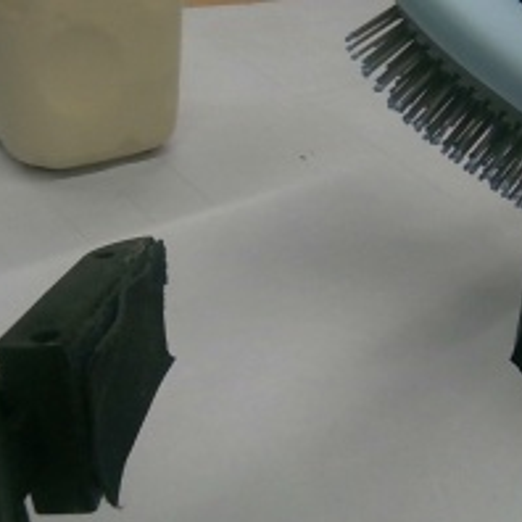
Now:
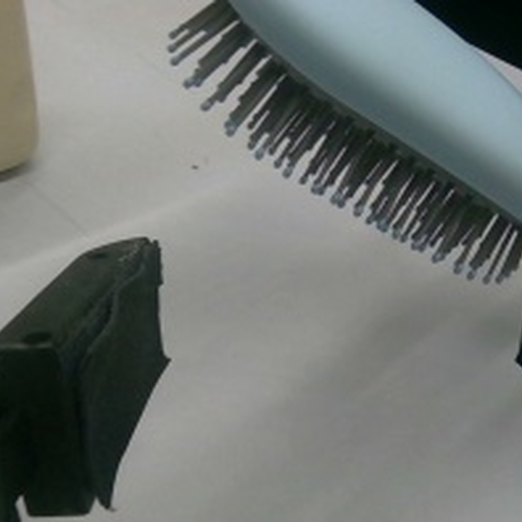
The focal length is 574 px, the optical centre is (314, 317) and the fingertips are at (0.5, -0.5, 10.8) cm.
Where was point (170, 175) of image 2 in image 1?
[282, 162]
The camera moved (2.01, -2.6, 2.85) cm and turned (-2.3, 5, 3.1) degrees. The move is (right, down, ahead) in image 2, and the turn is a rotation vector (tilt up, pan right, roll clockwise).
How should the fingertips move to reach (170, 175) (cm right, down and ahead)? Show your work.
Match in image 1: (282, 162)
Lens distortion: small
Corrected for the turn = (282, 162) rotated by (2.3, -5, -3.1) degrees = (222, 139)
Parallax in x = 222 - 170 = 52 px
Pixels from centre = 222 - 314 = -92 px
Depth = (focal length * move right - pixels from centre * move ahead) / parallax = (574 * 2.01 - (-92) * 2.85) / 52 = (1153.74 - (-262.2)) / 52 = 1415.94 / 52 = 27.2 cm
Right of the camera = (x - centre x) * depth / focal length = (170 - 314) * 27.2 / 574 = -6.8 cm
Down from the camera = (y - centre y) * depth / focal length = (175 - 317) * 27.2 / 574 = -6.7 cm
Offset = (right, down, depth) - fingertips = (-6.8, -6.7, 27.2) - (0.5, -0.5, 10.8) = (-7.3, -6.2, 16.4) cm
Between the fingers? no
